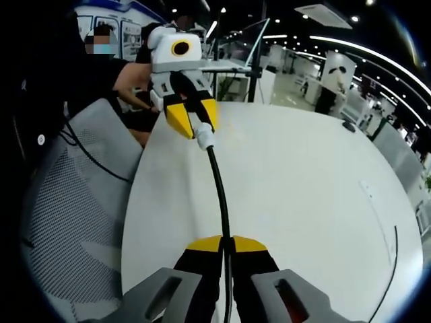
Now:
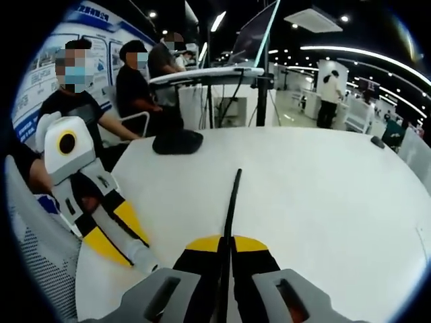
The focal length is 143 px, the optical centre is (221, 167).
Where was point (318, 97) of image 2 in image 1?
[320, 85]
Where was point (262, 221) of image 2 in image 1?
[234, 137]
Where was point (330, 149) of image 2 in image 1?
[291, 119]
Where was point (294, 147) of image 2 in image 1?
[263, 115]
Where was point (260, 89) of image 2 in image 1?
[252, 77]
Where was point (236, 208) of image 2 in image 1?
[224, 132]
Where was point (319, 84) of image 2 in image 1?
[324, 73]
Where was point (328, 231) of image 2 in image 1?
[266, 147]
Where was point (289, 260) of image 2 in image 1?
[243, 150]
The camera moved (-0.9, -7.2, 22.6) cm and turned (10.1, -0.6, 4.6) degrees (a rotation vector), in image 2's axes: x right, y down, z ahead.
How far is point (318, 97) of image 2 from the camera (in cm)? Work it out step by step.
Same point in image 1: (320, 85)
Lens distortion: too large to triangulate
Depth ≈ 249.8 cm
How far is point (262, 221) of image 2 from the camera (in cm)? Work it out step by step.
Same point in image 1: (234, 137)
Lens distortion: too large to triangulate
Depth ≈ 14.0 cm
